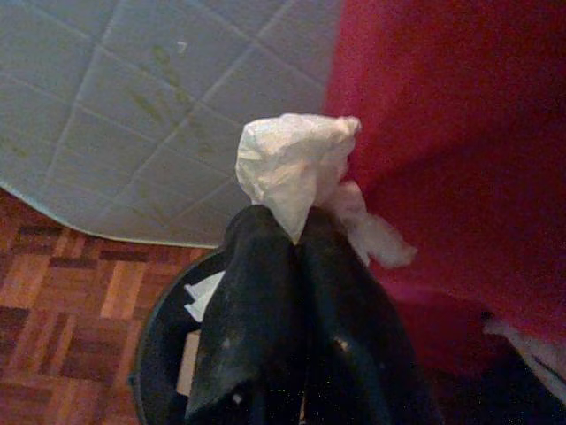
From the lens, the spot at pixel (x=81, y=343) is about 72.9 centimetres away.
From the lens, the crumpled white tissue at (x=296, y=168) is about 7.9 centimetres away.
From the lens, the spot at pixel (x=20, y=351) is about 74.1 centimetres away.
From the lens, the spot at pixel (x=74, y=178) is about 56.3 centimetres away.
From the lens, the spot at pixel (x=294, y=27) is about 28.8 centimetres away.
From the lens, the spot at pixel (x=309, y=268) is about 6.4 centimetres away.
